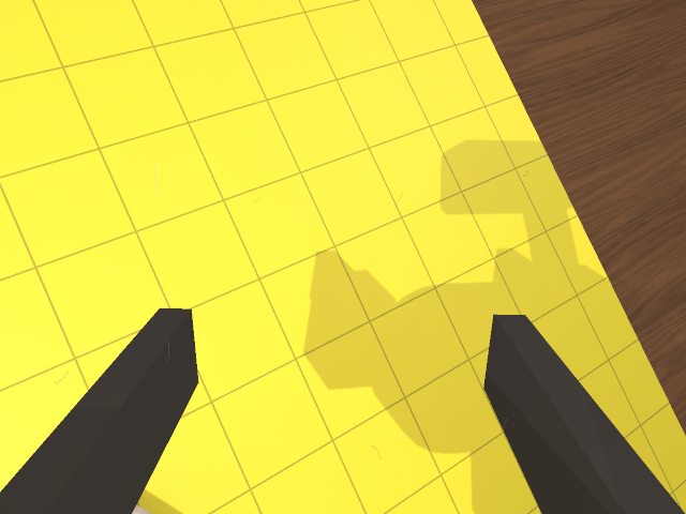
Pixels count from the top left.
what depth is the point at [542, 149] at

Estimated at 268 millimetres.

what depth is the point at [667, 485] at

Estimated at 250 millimetres.

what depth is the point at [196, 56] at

Estimated at 217 millimetres.

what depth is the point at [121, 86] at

Estimated at 204 millimetres.

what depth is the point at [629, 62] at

Estimated at 1270 millimetres.

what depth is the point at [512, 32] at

Estimated at 1165 millimetres.

